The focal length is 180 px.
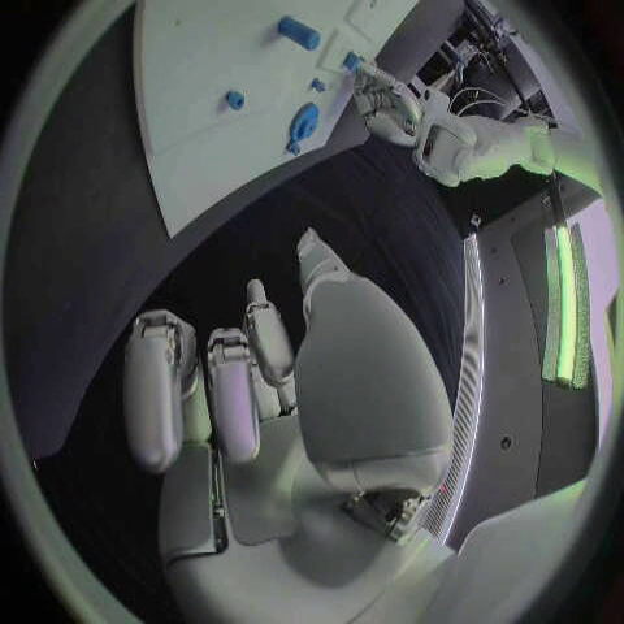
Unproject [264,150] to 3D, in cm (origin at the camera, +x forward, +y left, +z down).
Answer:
(22.3, 6.6, -20.0)

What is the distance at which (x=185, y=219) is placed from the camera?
188mm

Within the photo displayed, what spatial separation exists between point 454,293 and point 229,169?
1.88 m

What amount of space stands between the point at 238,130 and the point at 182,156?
0.239 ft

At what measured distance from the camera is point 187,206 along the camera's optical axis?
0.582 feet

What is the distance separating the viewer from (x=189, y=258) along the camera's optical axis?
25.8cm

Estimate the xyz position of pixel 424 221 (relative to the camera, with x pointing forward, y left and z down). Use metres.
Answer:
(1.309, -1.071, -0.657)

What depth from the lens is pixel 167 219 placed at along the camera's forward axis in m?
0.16

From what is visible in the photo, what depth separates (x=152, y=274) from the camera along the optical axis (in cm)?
19.8

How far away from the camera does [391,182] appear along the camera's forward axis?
119.6cm

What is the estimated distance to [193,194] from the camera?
17.2cm

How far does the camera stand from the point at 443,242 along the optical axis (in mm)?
1420

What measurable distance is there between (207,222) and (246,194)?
8.7cm

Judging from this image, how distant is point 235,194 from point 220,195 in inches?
2.03

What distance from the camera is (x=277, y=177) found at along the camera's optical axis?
333mm

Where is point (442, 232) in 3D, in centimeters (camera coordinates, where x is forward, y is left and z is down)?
(146.1, -144.2, -67.8)

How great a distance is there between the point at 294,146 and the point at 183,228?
21.2 cm

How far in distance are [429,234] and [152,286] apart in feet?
5.94
